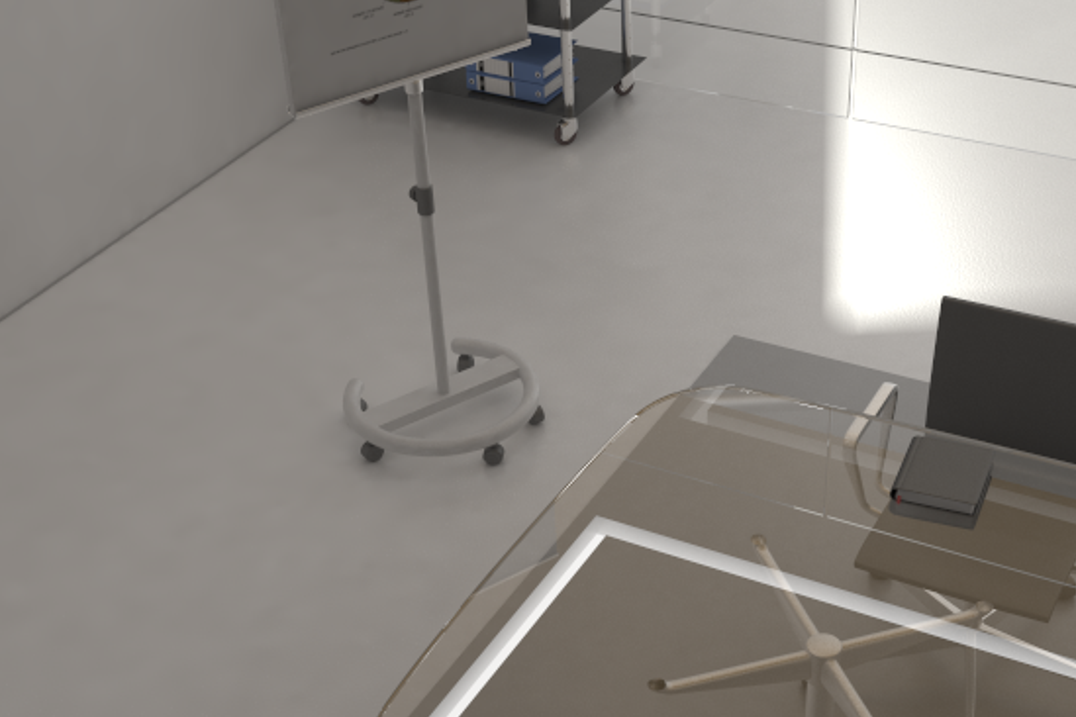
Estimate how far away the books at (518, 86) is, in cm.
629.7
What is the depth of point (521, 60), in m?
6.22
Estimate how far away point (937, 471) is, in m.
3.33
